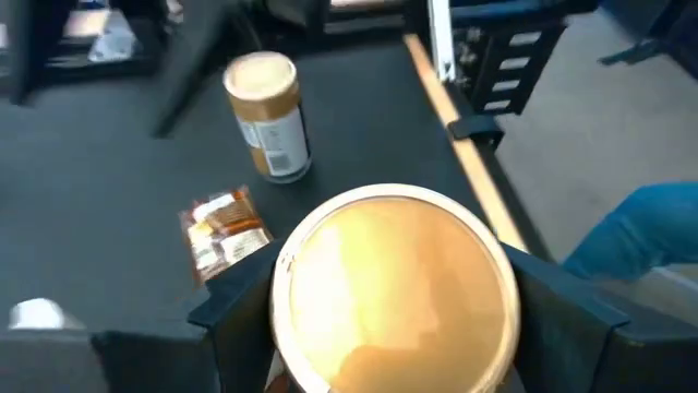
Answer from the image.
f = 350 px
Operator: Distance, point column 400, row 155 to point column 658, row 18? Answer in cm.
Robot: 226.0
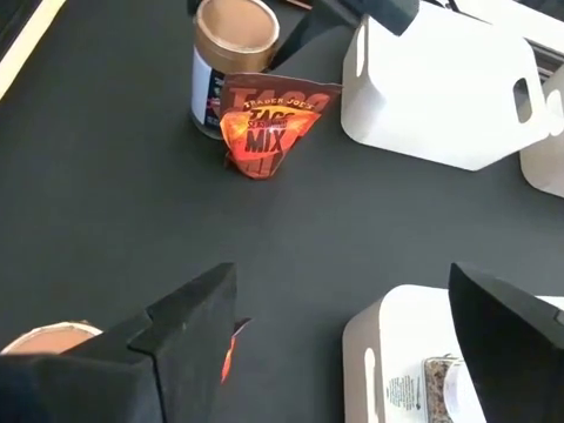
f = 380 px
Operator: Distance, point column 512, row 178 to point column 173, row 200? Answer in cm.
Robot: 38.0
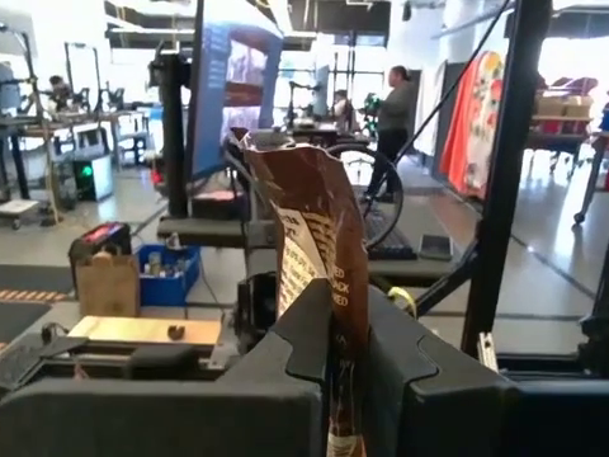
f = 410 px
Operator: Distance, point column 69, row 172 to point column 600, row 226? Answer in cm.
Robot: 581.3
